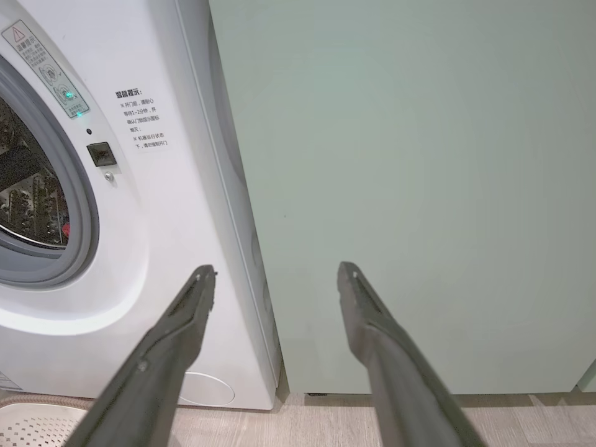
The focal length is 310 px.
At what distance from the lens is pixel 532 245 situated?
30.3cm

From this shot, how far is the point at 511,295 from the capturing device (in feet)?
1.117

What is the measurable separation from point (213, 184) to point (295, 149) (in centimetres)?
8.3

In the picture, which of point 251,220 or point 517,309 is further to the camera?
point 517,309

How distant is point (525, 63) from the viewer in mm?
218

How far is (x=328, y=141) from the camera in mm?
251

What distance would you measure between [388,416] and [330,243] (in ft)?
0.798

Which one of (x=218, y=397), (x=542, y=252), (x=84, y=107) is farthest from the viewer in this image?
(x=218, y=397)

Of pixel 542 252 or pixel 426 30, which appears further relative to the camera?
pixel 542 252

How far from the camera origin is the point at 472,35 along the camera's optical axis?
0.209 m

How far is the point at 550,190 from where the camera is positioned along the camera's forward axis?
0.272m

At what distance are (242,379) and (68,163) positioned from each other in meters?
0.371

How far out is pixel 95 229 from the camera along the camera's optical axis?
33.1cm

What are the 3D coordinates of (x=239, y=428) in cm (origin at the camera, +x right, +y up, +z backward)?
(-10.1, -35.3, -50.9)

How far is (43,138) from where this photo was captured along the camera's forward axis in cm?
26.4

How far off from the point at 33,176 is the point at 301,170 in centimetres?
65.3

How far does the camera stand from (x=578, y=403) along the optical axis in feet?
1.660

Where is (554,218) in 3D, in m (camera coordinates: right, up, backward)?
(0.232, 0.004, -0.286)

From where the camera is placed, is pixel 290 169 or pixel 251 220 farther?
pixel 251 220

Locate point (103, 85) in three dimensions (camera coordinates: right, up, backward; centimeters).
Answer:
(-15.2, 10.8, -22.2)

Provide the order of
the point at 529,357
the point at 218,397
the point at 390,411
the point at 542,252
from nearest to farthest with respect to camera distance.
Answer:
1. the point at 390,411
2. the point at 542,252
3. the point at 529,357
4. the point at 218,397

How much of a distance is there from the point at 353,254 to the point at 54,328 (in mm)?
456

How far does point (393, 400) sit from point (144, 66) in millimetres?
254
